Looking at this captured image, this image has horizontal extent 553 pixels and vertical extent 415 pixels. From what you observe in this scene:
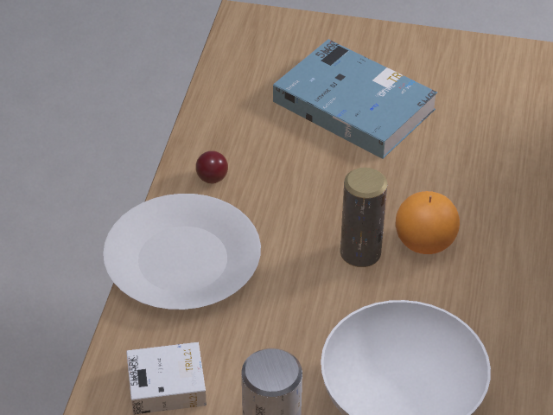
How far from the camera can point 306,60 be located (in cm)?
195.9

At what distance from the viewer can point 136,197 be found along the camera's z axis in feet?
8.738

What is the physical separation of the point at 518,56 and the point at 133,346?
77.5 cm

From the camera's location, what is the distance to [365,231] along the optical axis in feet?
5.467

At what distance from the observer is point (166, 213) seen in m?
1.768

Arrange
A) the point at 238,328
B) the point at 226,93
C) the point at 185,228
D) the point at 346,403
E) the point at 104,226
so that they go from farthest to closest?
the point at 104,226 > the point at 226,93 > the point at 185,228 > the point at 238,328 > the point at 346,403

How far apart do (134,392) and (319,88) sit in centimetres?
58.0

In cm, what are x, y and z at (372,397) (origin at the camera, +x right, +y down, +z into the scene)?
(11.3, 22.2, 157.1)

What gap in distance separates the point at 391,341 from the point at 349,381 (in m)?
0.076

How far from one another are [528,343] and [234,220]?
0.409 meters

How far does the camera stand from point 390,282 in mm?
1702

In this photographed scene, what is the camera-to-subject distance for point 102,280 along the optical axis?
2.510 metres

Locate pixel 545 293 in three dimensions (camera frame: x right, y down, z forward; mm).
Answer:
(339, 108, 1690)

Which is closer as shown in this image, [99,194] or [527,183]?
[527,183]

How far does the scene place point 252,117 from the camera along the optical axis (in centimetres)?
192.1

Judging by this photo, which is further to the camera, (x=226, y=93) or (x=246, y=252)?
(x=226, y=93)

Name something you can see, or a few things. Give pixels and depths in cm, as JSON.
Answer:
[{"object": "can", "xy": [363, 216], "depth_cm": 164.8}, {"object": "box", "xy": [166, 378], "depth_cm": 155.7}]

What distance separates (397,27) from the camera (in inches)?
81.42
